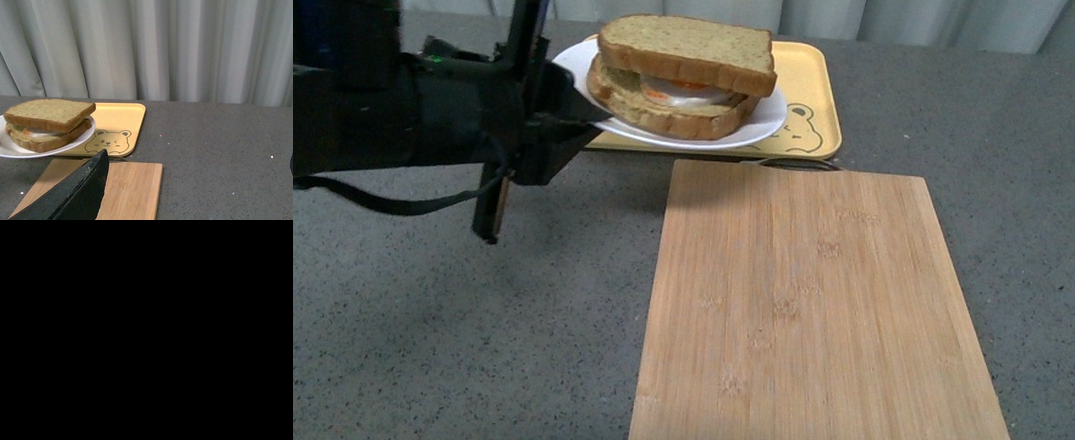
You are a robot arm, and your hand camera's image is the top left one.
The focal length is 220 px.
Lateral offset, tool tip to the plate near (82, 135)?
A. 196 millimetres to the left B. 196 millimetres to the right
A.
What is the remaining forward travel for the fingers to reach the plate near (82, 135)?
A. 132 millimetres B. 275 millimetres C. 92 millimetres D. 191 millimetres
B.
